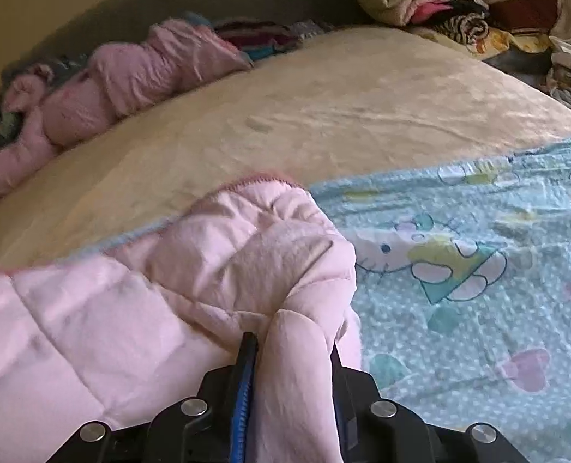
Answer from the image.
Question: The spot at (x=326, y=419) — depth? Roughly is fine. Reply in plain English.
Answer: Its depth is about 73 mm.

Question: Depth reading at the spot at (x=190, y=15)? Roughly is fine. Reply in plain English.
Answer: 896 mm from the camera.

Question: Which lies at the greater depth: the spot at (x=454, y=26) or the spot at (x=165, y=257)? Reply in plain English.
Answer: The spot at (x=454, y=26) is more distant.

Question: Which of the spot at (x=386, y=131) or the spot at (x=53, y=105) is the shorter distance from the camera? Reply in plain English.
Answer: The nearer one is the spot at (x=386, y=131).

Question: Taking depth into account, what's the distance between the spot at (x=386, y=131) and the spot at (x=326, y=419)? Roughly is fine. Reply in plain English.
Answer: About 399 mm, straight-line.

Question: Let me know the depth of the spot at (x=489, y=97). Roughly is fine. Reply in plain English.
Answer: Roughly 426 mm.

